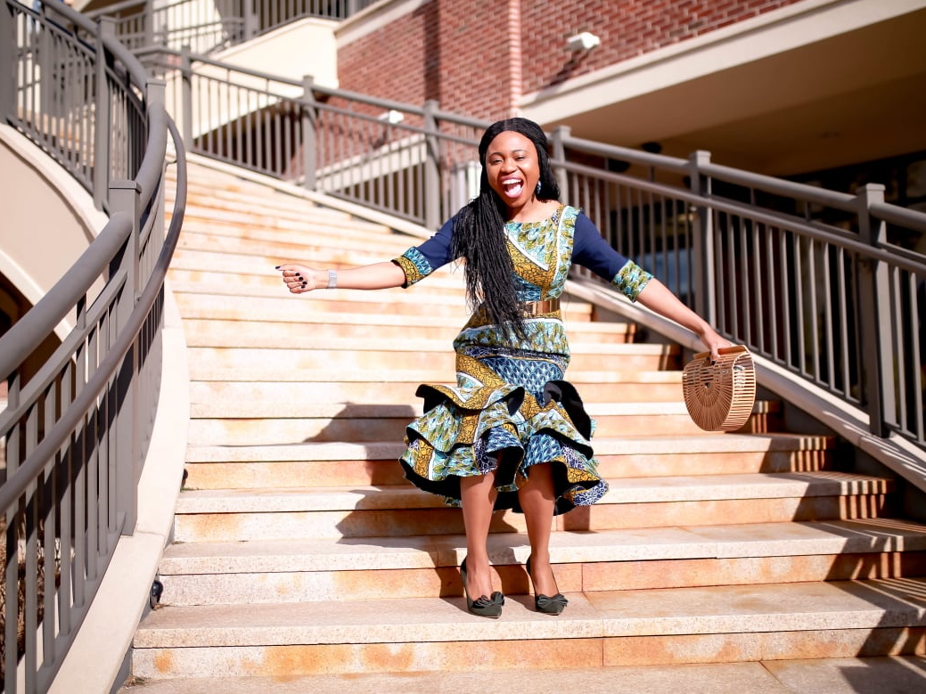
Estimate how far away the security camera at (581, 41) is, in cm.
860.9
